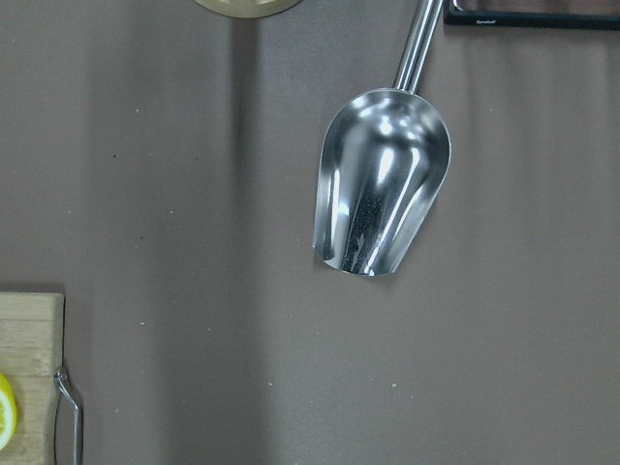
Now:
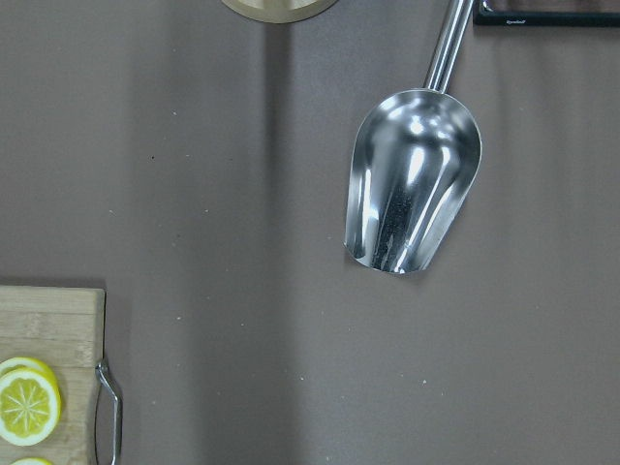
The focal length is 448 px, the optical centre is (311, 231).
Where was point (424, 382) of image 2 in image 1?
[394, 385]
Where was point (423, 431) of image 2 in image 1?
[393, 435]
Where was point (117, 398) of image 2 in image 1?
[78, 407]
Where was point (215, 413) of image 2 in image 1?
[181, 420]
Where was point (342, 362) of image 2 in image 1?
[311, 367]
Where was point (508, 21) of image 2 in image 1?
[478, 21]
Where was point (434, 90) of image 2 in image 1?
[403, 90]
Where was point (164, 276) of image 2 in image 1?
[126, 280]
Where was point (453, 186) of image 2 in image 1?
[423, 187]
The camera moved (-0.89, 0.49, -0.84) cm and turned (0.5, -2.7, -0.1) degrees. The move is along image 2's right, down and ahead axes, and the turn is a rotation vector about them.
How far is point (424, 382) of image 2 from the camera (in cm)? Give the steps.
Match in image 1: (394, 385)
Lens distortion: small
Corrected for the turn = (394, 385) rotated by (-0.5, 2.7, 0.1) degrees = (416, 391)
Disparity in y = 391 - 382 = 9 px, too small to triangulate
Depth by eye ≈ 37.7 cm
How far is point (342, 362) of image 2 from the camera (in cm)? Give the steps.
Match in image 1: (311, 367)
Lens distortion: small
Corrected for the turn = (311, 367) rotated by (-0.5, 2.7, 0.1) degrees = (332, 371)
Disparity in x = 332 - 342 = -10 px
Pixels from centre = 332 - 311 = 21 px
Depth = (focal length * move right - pixels from centre * move ahead) / disparity = (448 * (-0.89) - 21 * (-0.84)) / (-10) = (-398.72 - (-17.64)) / (-10) = -381.08 / (-10) = 38.1 cm
